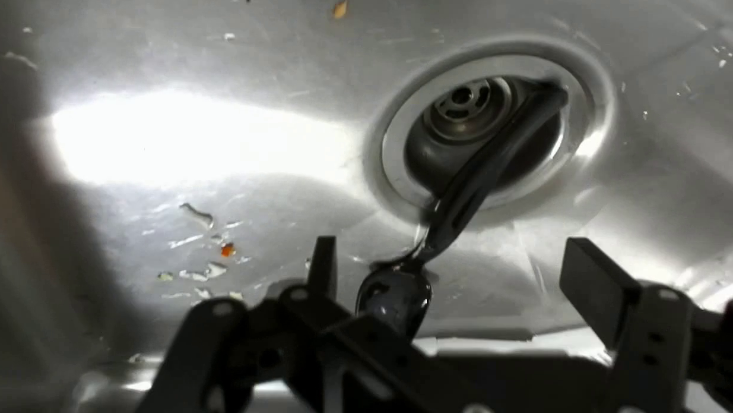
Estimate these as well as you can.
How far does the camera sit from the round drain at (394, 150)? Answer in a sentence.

The camera's distance to the round drain at (394, 150) comes out to 8.4 inches.

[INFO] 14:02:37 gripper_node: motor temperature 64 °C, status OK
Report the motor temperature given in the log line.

64 °C

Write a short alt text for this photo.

Gripper above a black spoon in a metal sink

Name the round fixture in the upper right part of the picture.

Sink drain

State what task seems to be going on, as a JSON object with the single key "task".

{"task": "picking up a black spoon from a sink"}

